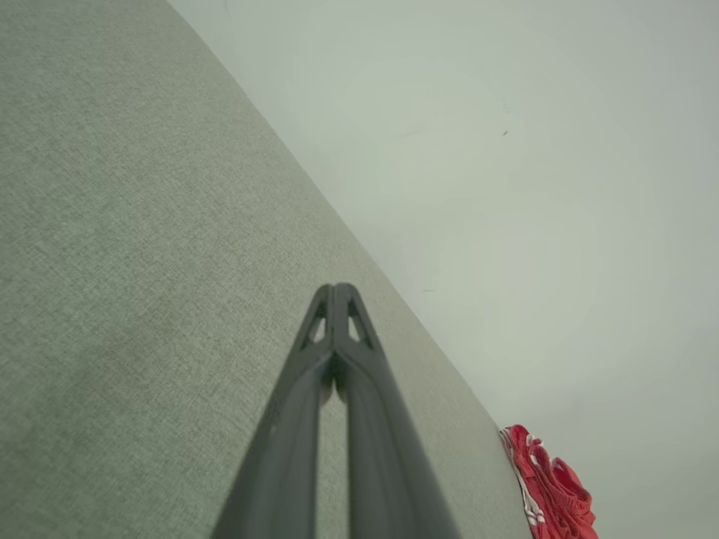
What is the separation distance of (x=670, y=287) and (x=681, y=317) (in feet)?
0.245

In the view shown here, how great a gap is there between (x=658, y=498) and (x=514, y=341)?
653 millimetres

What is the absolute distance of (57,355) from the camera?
0.401 feet

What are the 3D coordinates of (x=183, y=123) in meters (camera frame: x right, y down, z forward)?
(-0.129, -0.107, 0.253)

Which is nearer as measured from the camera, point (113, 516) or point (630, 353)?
point (113, 516)

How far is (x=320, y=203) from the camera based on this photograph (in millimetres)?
415

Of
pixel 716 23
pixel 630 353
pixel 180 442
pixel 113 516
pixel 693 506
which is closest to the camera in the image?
pixel 113 516

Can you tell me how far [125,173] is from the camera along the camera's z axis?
18.2 cm

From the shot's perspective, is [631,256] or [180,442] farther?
[631,256]

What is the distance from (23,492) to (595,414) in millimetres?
958

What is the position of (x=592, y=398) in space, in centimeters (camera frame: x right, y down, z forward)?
(47.7, 26.6, 78.9)

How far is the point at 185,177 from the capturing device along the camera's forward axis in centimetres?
22.1

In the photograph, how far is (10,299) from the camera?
11.7cm

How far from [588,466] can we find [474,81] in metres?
0.894

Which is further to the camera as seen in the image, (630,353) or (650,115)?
(630,353)

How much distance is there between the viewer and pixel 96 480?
4.63 inches

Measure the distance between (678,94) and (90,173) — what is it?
27.84 inches

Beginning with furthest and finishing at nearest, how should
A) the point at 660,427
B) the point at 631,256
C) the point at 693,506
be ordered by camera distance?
the point at 693,506, the point at 660,427, the point at 631,256

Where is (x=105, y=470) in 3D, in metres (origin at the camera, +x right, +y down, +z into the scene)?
(-0.090, 0.072, 0.121)

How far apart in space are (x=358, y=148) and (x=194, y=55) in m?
0.270

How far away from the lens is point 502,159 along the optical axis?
56.5cm

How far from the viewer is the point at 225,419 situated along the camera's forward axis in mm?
167

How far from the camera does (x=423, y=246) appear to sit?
2.090 feet
